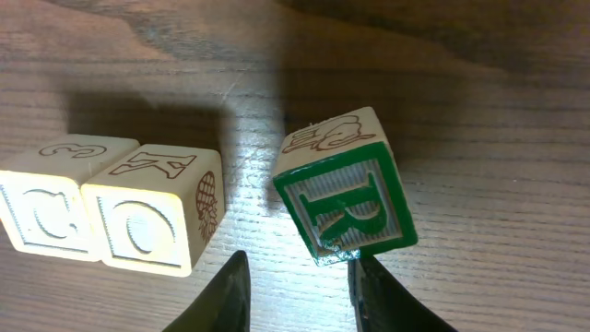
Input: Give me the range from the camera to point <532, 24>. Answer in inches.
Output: 3.0 inches.
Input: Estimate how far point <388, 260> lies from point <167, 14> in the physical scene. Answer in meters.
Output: 0.113 meters.
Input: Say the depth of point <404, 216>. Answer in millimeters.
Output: 70 millimeters.
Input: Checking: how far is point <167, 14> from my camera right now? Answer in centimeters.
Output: 8.8 centimeters.
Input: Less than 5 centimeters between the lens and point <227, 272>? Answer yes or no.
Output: No.
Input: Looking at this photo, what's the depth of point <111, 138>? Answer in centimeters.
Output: 10.6 centimeters.
